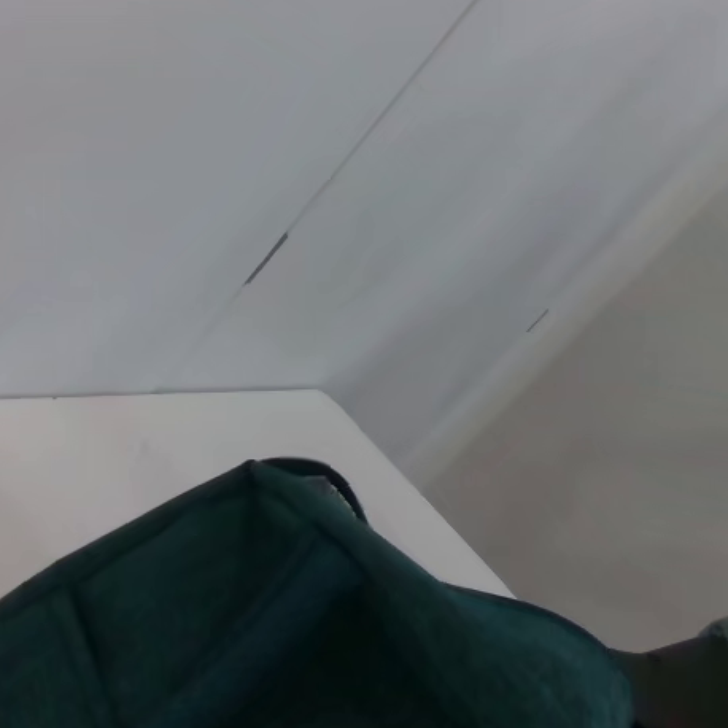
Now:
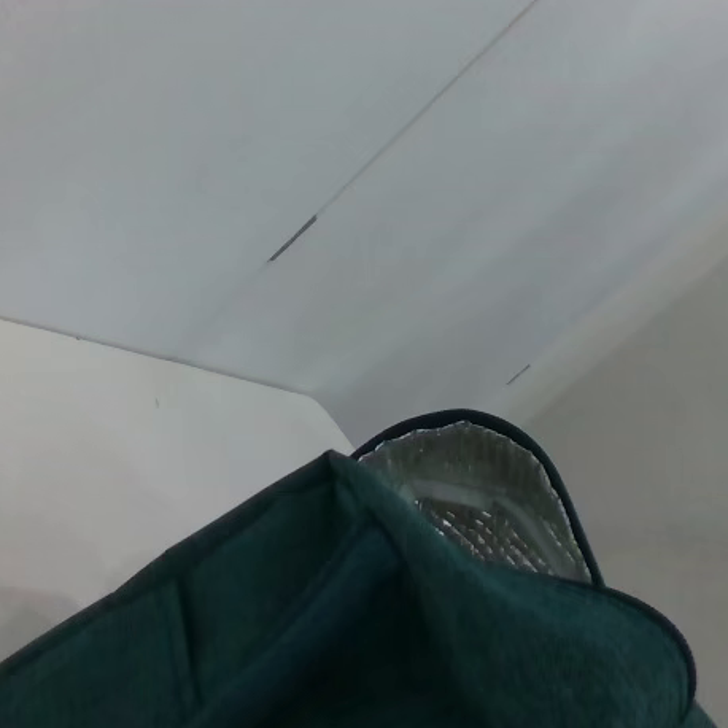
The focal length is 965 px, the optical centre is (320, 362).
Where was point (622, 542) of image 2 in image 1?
[661, 471]
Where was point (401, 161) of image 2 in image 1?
[369, 163]
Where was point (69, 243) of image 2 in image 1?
[20, 318]
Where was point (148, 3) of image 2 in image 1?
[51, 83]
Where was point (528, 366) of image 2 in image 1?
[546, 311]
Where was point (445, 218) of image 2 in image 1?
[430, 203]
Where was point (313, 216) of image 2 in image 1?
[283, 234]
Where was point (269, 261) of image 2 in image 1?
[243, 284]
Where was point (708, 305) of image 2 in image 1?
out of view
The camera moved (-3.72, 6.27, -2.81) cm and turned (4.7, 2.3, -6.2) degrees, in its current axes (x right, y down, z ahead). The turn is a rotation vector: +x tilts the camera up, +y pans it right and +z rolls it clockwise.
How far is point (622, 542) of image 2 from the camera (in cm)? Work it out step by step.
Match in image 1: (661, 471)
Lens distortion: small
Corrected for the turn = (661, 471) rotated by (-4.7, -2.3, 6.2) degrees = (605, 584)
Disparity in y = 584 - 542 = 42 px
Pixels from centre = 584 - 362 = 222 px
Depth = (focal length * move down - pixels from centre * move ahead) / disparity = (965 * 6.27 - 222 * (-2.81)) / 42 = (6050.55 - (-623.82)) / 42 = 6674.37 / 42 = 158.9 cm
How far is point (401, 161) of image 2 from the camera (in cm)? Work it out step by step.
Match in image 1: (369, 163)
Lens distortion: small
Corrected for the turn = (369, 163) rotated by (-4.7, -2.3, 6.2) degrees = (347, 249)
Disparity in y = 249 - 161 = 88 px
Pixels from centre = 249 - 362 = -113 px
Depth = (focal length * move down - pixels from centre * move ahead) / disparity = (965 * 6.27 - (-113) * (-2.81)) / 88 = (6050.55 - 317.53) / 88 = 5733.02 / 88 = 65.1 cm
